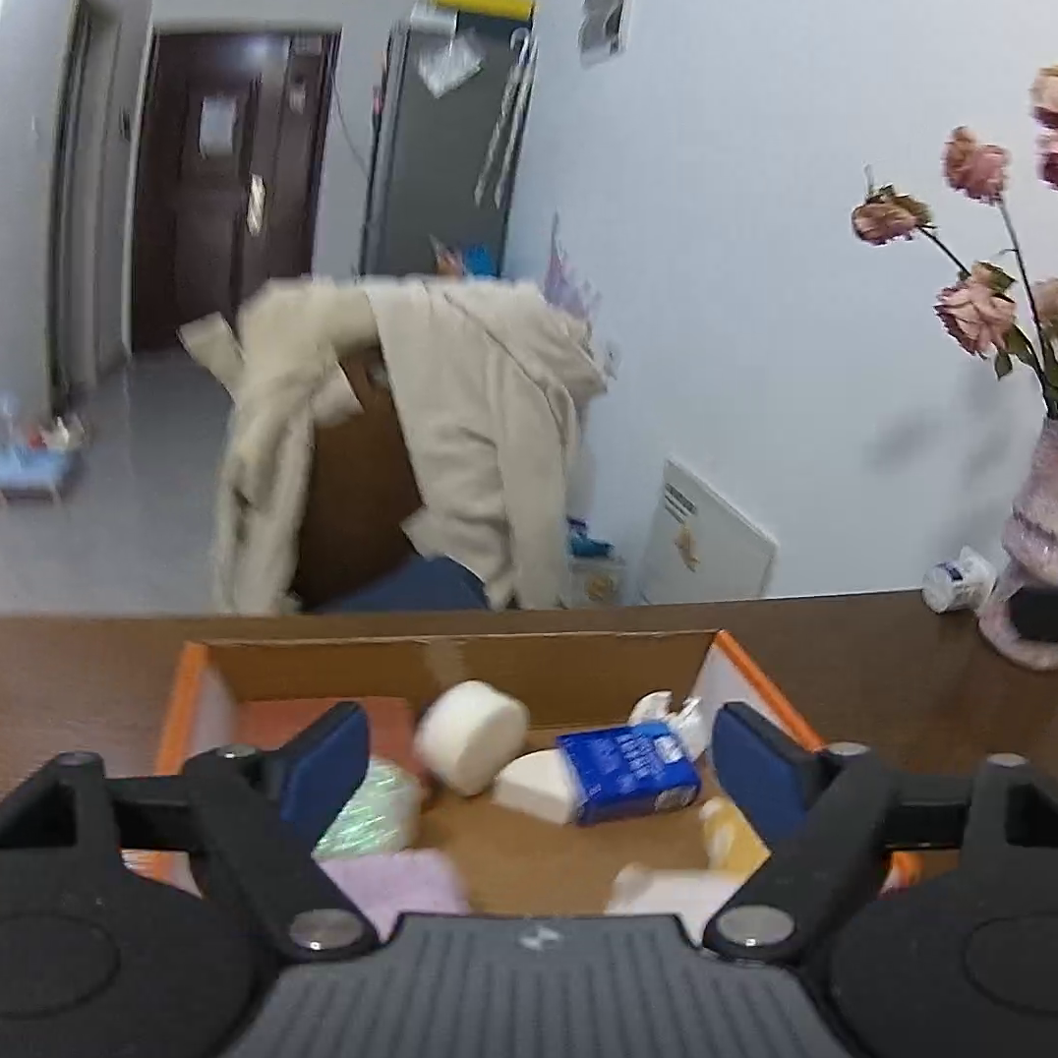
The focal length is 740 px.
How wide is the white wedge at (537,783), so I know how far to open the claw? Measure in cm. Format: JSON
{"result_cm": 4.4}

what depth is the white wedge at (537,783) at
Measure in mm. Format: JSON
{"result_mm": 391}

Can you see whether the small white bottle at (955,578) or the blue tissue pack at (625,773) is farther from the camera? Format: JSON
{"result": "small white bottle"}

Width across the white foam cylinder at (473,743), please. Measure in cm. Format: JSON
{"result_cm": 6.1}

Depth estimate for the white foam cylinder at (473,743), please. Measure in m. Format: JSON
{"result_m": 0.380}

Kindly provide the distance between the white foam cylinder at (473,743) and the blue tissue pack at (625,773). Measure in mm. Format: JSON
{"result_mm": 89}

